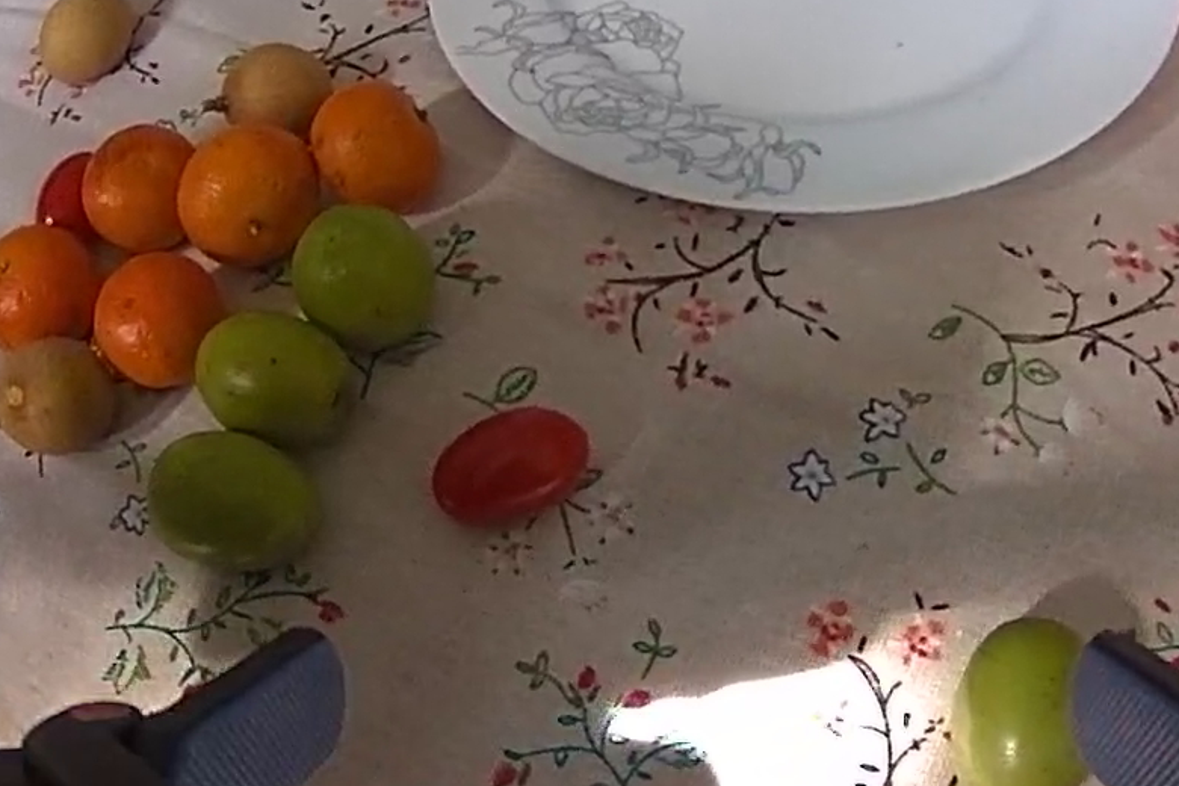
In this wrist-camera shot, is the green fruit at pixel (1010, 729) to the right or the left of the red cherry tomato at pixel (514, 461)?
(A) right
(B) left
Answer: A
If someone slid the red cherry tomato at pixel (514, 461) over to the green fruit at pixel (1010, 729), would it travel up or down in the frame?
(A) up
(B) down
Answer: B
The red cherry tomato at pixel (514, 461) wider than 0.8 cm?
(A) No
(B) Yes
Answer: B
